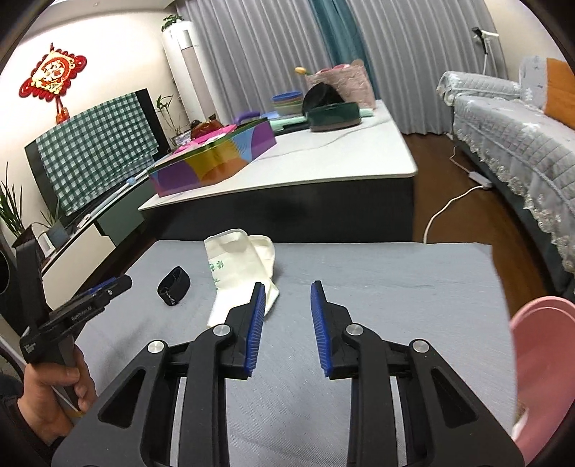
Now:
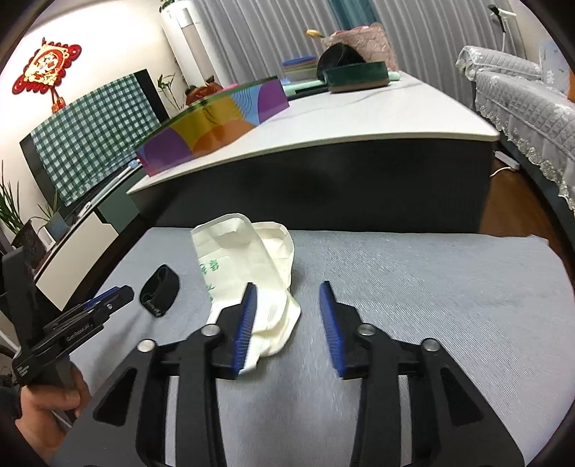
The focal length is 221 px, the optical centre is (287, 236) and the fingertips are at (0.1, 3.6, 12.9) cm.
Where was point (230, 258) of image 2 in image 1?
[232, 259]
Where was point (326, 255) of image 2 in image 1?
[298, 258]
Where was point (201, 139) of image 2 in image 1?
[208, 172]
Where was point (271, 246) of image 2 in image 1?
[260, 251]
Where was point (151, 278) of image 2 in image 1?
[167, 276]
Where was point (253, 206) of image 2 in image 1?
[247, 224]
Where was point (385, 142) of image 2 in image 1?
[348, 182]
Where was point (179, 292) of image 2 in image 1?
[190, 287]
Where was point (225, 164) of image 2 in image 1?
[228, 194]
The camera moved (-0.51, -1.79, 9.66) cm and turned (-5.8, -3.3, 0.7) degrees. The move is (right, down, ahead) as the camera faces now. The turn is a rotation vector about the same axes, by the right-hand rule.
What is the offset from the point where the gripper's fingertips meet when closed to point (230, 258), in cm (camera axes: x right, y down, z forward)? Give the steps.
In image 1: (232, 259)
Lens distortion: small
With the camera's turn undone = (232, 259) rotated by (5.8, 3.3, -0.7) degrees = (246, 237)
Parallax in y = 237 - 258 = -21 px
Pixels from centre = 237 - 236 = 1 px
Depth = (focal length * move down - pixels from centre * move ahead) / parallax = (221 * (-1.79) - 1 * 9.66) / (-21) = (-395.59 - 9.66) / (-21) = -405.25 / (-21) = 19.3 cm
Right of the camera = (x - centre x) * depth / focal length = (230 - 287) * 19.3 / 221 = -5.0 cm
Down from the camera = (y - centre y) * depth / focal length = (258 - 236) * 19.3 / 221 = 1.9 cm
Offset = (right, down, depth) - fingertips = (-5.0, 1.9, 19.3) - (0.1, 3.6, 12.9) = (-5.1, -1.7, 6.4) cm
Would the fingertips close on that exact spot? no
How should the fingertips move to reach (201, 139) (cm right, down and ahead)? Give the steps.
In image 1: (208, 172)
Lens distortion: too large to triangulate
Depth by eye ≈ 26.0 cm
Right of the camera ≈ -11.5 cm
Down from the camera ≈ -13.0 cm
Offset = (right, down, depth) - fingertips = (-11.5, -13.0, 26.0) - (0.1, 3.6, 12.9) = (-11.6, -16.6, 13.1) cm
Would the fingertips close on that exact spot? no
